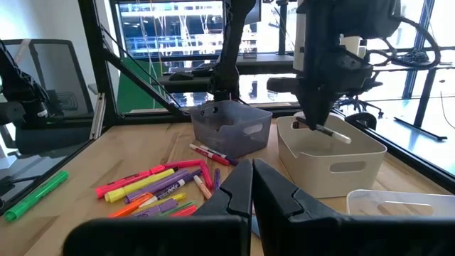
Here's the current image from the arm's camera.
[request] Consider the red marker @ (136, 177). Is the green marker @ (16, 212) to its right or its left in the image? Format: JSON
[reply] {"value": "left"}
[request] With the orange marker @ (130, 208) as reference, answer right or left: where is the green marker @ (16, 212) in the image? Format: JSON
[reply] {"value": "left"}
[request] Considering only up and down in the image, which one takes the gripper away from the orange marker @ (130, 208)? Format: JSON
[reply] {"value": "up"}
